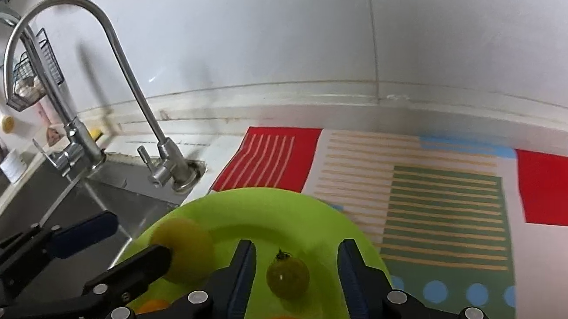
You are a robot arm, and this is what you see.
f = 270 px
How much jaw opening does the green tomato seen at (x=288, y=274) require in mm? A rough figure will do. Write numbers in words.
Twenty-eight millimetres.
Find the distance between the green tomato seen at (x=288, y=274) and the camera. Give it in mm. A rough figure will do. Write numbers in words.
One hundred fifty-five millimetres.
